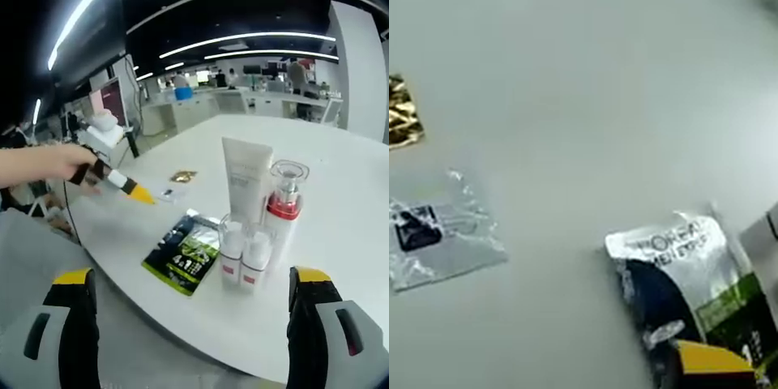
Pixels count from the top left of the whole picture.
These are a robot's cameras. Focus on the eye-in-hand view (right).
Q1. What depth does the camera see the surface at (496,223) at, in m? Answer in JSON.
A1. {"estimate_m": 0.19}

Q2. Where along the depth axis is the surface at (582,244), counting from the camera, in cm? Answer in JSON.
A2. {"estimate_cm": 21}

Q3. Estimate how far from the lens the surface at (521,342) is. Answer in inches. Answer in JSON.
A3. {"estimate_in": 7}

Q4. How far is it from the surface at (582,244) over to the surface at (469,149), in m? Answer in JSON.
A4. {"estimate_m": 0.09}

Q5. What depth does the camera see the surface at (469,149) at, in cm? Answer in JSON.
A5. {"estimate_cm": 21}

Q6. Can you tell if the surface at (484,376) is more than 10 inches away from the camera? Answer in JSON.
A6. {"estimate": false}

